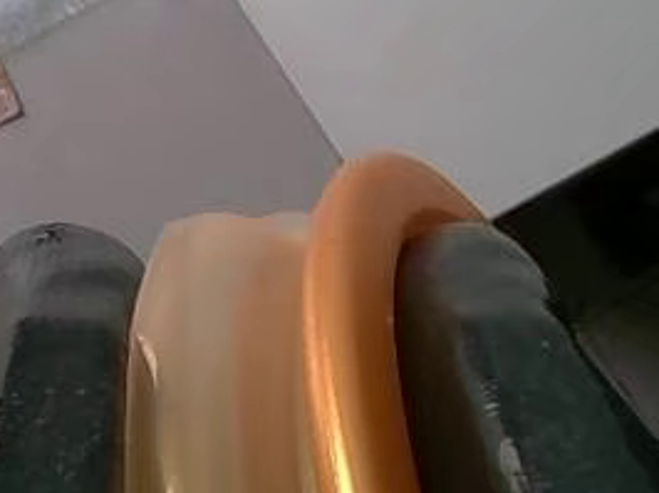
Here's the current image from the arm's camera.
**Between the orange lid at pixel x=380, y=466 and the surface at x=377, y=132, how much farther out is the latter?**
about 23.6in

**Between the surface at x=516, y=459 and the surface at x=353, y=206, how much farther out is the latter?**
about 1.0in

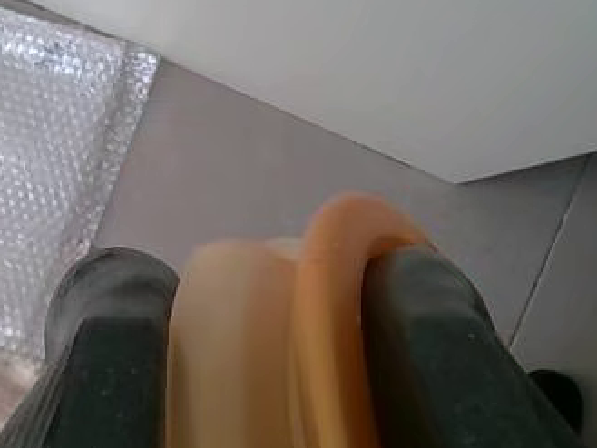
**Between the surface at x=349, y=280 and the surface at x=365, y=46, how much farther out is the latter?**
about 13.3in

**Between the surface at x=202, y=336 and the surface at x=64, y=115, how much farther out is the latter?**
about 20.5in

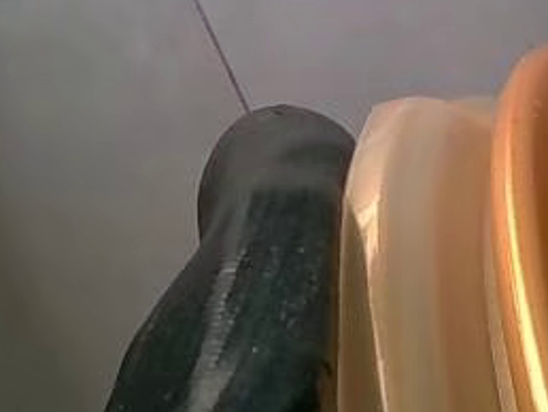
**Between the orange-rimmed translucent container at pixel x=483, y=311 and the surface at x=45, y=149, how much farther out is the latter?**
about 24.3in

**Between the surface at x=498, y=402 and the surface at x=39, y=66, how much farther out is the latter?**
about 24.2in

